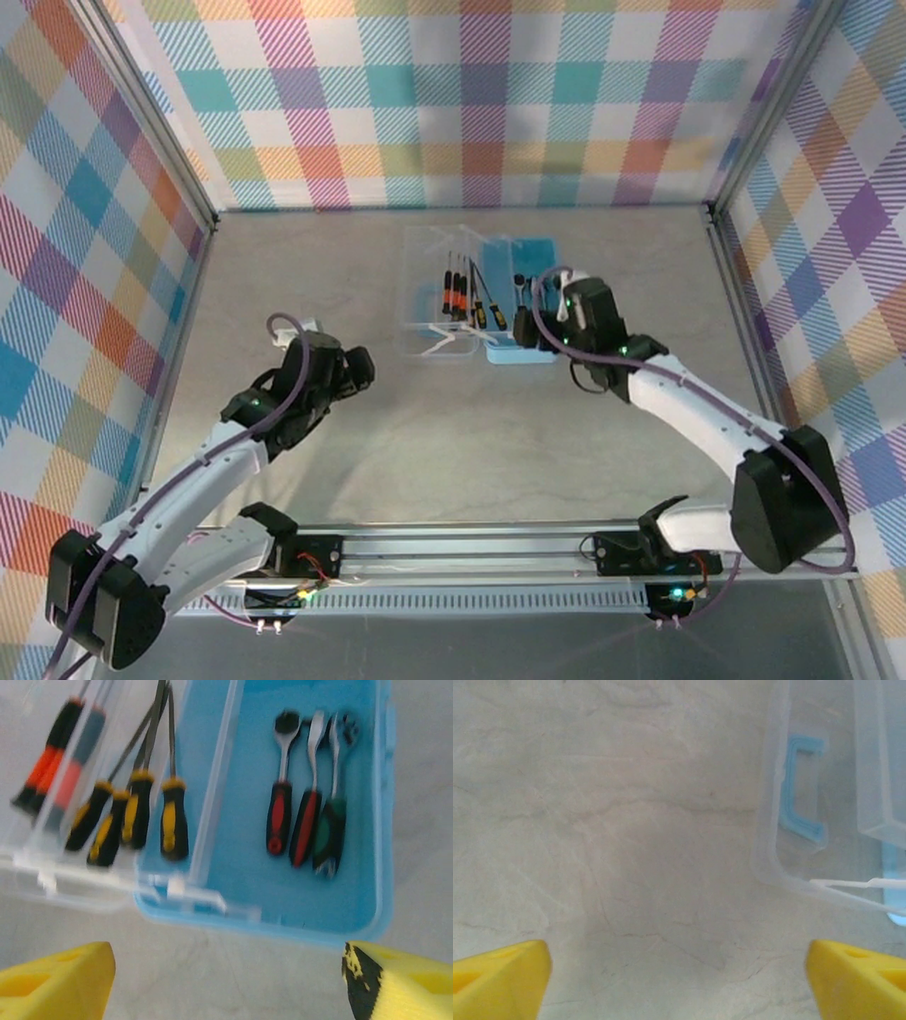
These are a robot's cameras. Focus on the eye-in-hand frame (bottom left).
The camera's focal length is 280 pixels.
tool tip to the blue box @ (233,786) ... 20.7 centimetres.
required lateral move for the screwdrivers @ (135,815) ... Left.
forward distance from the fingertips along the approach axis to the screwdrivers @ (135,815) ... 11.2 centimetres.
